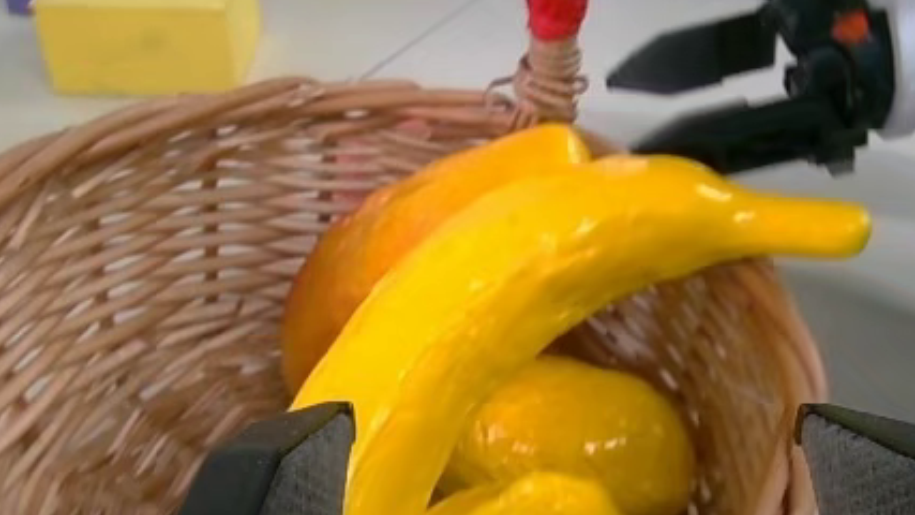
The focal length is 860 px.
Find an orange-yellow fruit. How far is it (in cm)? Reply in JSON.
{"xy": [403, 228], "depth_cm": 22.3}
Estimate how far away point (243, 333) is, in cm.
27.4
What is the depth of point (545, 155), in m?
0.215
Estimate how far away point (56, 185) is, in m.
0.202
